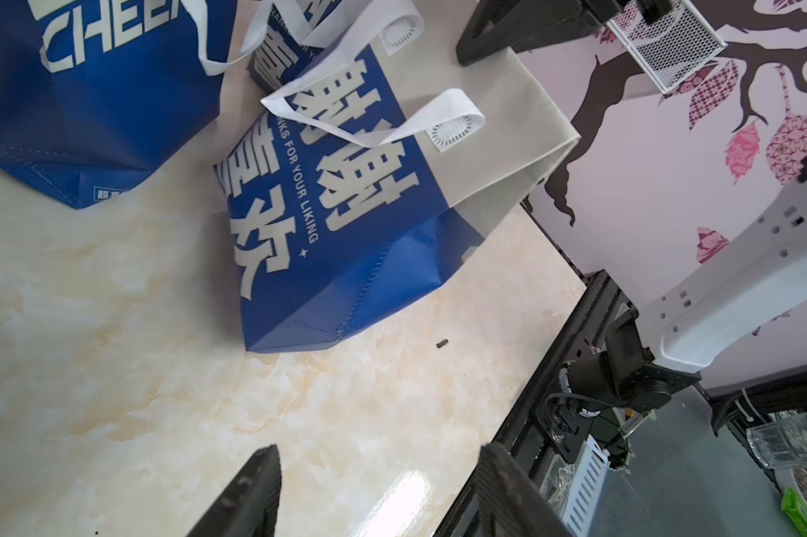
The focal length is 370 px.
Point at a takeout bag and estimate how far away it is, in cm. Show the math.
Position in the image: (397, 149)
Edges: (240, 292), (510, 50)
Apparent size = sqrt((510 - 240)^2 + (292 - 50)^2) = 363 px
True size ≈ 23.7 cm
Distance = focal length * true size / apparent size = 370 * 23.7 / 363 = 24.2 cm
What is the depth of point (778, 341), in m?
0.60
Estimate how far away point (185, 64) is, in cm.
28.5
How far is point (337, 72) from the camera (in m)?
0.27
